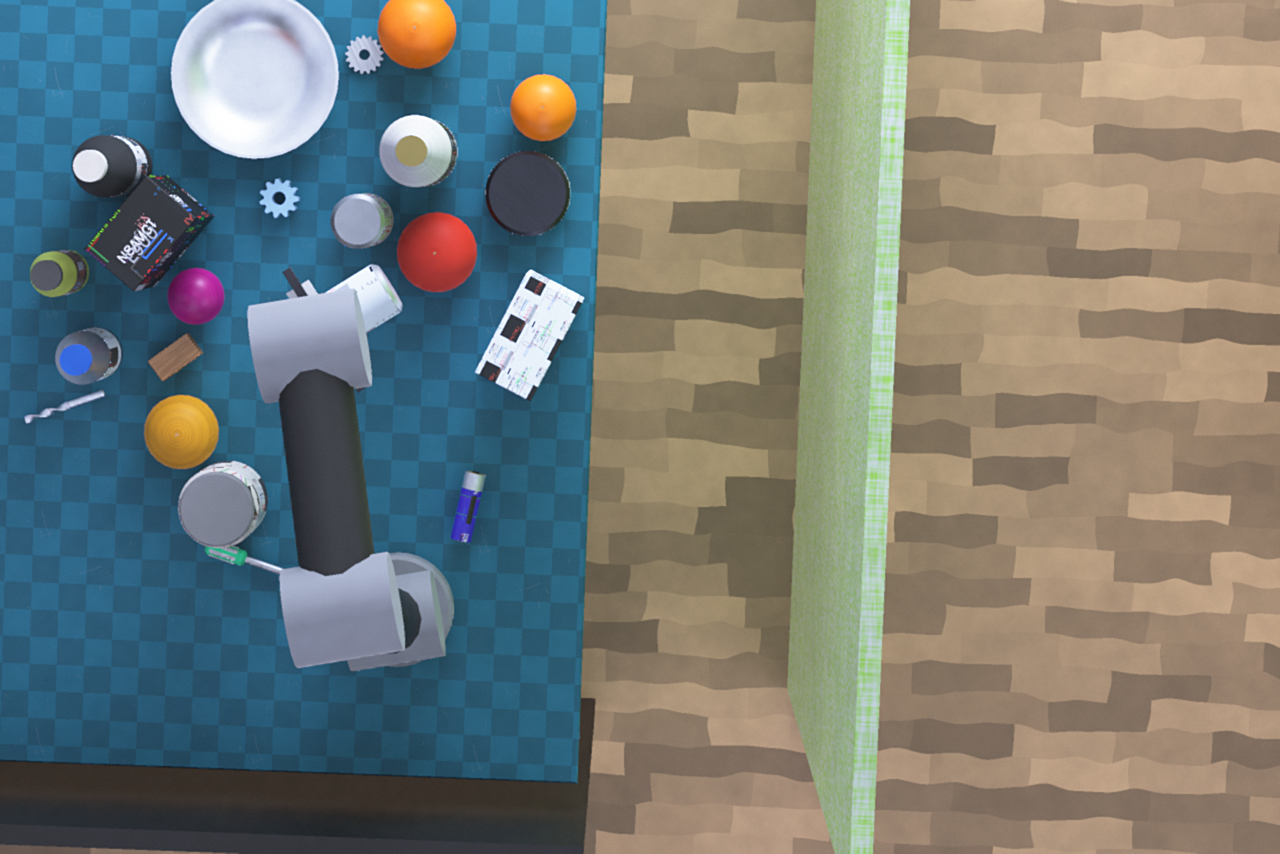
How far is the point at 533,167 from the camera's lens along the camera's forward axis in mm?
3735

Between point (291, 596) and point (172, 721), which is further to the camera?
point (172, 721)

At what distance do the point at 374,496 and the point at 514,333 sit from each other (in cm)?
27.4

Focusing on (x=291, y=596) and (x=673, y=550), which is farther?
(x=673, y=550)

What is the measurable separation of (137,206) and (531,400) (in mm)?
453

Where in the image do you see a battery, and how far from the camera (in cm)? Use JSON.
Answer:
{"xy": [468, 506], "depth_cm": 377.2}

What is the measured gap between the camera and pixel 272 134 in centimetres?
375.4

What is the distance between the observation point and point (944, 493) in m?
4.643

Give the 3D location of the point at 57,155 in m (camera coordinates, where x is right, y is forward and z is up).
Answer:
(-0.586, 3.769, 0.273)

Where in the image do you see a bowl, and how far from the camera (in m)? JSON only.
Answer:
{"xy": [254, 76], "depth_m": 3.760}

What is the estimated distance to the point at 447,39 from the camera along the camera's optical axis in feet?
12.160

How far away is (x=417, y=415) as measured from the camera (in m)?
3.787

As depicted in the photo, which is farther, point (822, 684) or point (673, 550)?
point (673, 550)

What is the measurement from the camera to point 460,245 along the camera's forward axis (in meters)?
3.709

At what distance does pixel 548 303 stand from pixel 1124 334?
1218mm

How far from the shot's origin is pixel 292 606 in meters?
3.179

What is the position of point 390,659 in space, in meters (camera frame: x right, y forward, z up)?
(-0.244, 3.666, -0.228)

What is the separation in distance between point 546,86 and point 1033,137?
1.073 m

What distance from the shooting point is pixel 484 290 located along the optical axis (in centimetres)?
377.9
